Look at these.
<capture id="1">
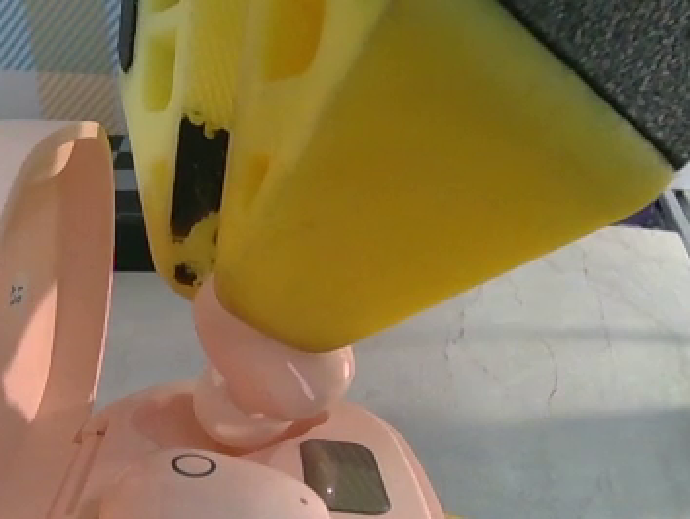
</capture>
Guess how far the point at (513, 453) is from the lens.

436 mm or so.

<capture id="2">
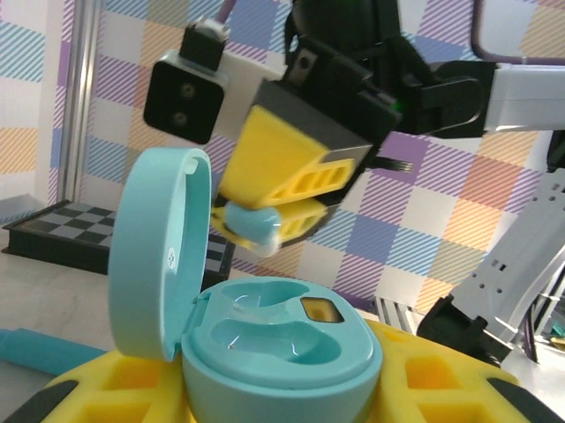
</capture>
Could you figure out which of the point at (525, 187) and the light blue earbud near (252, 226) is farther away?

I think the point at (525, 187).

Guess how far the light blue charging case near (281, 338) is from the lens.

Maybe 72 mm.

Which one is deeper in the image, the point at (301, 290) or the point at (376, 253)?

It's the point at (376, 253).

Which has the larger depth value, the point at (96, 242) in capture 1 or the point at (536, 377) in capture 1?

The point at (536, 377) in capture 1.

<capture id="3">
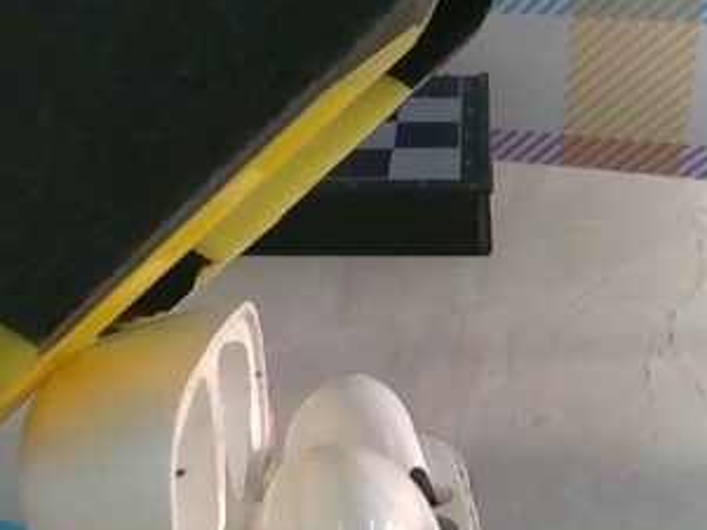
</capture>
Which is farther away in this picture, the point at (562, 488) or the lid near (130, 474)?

The point at (562, 488), by depth.

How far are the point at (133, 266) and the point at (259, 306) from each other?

About 451 mm, straight-line.

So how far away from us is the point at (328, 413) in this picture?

Depth: 85 mm.

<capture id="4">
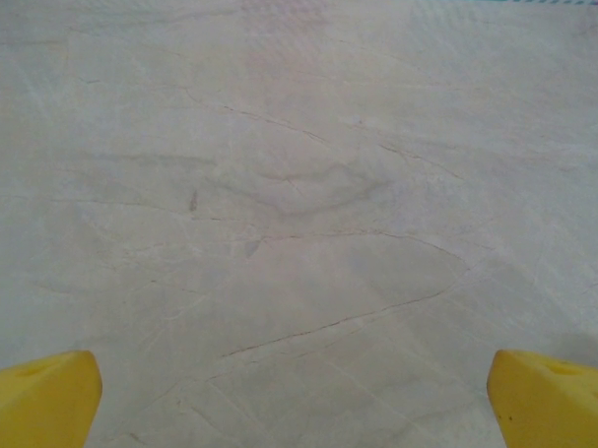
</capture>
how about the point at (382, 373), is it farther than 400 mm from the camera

no

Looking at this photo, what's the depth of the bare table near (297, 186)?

About 209 mm.

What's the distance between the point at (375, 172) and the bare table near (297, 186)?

Estimated: 46 mm.

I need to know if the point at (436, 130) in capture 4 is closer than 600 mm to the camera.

yes

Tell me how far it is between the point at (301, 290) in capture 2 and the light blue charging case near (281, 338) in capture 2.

23 mm

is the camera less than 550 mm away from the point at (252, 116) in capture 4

yes

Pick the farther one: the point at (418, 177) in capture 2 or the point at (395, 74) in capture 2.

That's the point at (418, 177) in capture 2.

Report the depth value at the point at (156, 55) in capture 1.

Approximately 95 mm.

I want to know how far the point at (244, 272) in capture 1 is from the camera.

70 mm.

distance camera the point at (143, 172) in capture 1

Maybe 93 mm.

